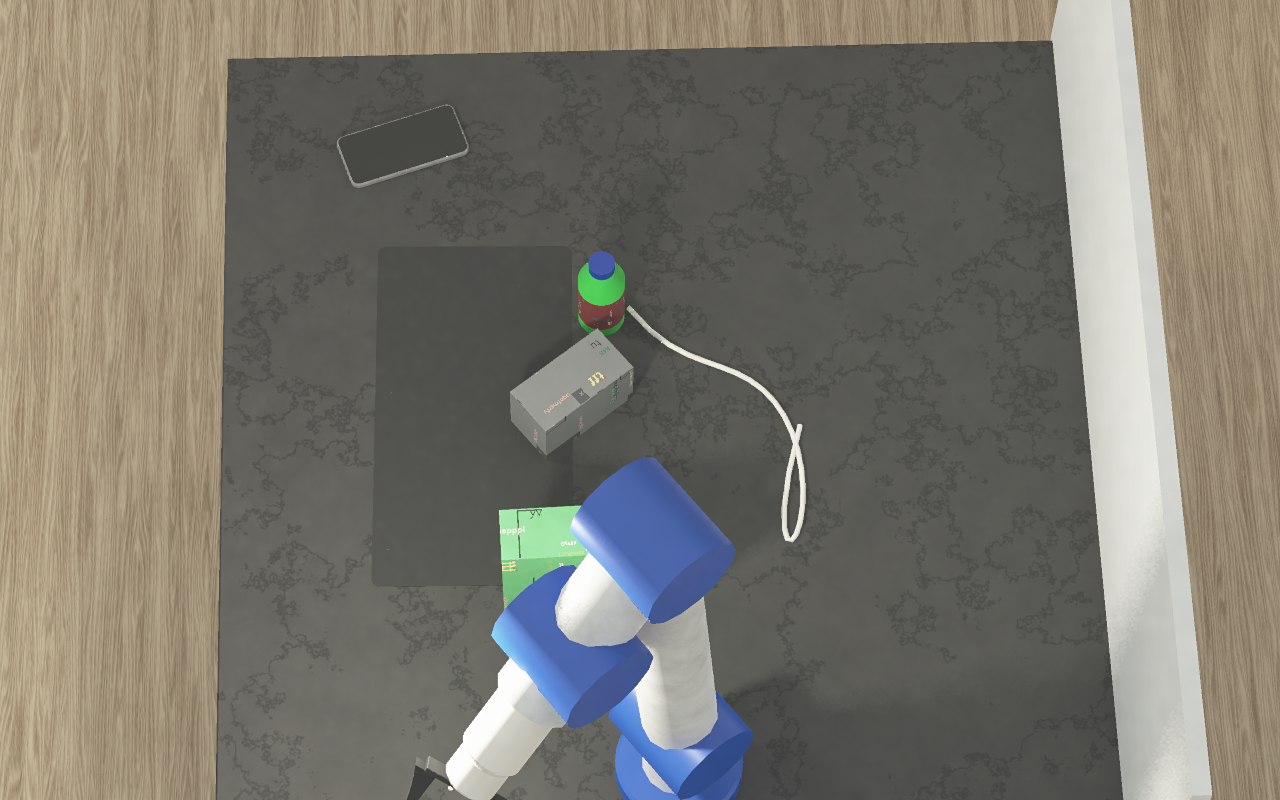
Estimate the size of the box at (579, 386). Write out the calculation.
Actual size ≈ 14.2 cm
Endpoints: (521, 430), (622, 355)
Apparent size = √((622 - 521)² + (430 - 355)²) = 126 px
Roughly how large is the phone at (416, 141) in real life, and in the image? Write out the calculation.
Actual size ≈ 14.4 cm
Endpoints: (344, 164), (461, 127)
Apparent size = √((461 - 344)² + (164 - 127)²) = 123 px
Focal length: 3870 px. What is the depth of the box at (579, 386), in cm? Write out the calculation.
Depth = focal length × actual size / apparent size = 3870 × 14.2 / 126 = 436.1 cm
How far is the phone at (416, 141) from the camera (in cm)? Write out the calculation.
Depth = focal length × actual size / apparent size = 3870 × 14.4 / 123 = 453.1 cm
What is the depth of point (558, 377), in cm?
434.3
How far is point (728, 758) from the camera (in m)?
4.093
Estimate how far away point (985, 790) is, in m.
4.212
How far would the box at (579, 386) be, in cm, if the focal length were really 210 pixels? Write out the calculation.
Depth = focal length × actual size / apparent size = 210 × 14.2 / 126 = 23.7 cm
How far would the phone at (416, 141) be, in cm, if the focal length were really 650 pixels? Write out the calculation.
Depth = focal length × actual size / apparent size = 650 × 14.4 / 123 = 76.1 cm
